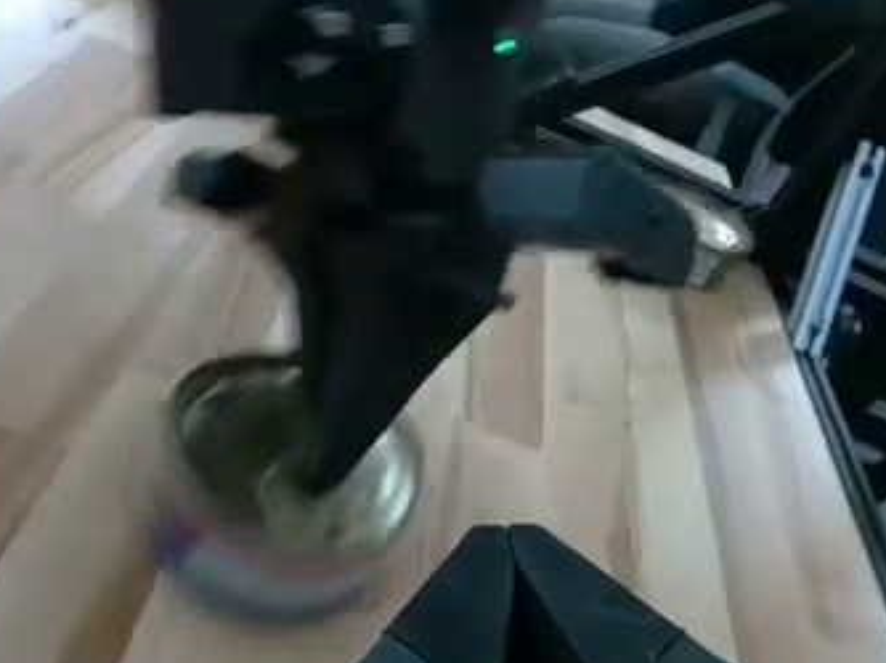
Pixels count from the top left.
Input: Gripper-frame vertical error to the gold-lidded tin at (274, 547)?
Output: down: 2.6 inches
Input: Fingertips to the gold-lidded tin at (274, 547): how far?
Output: around 6.2 inches
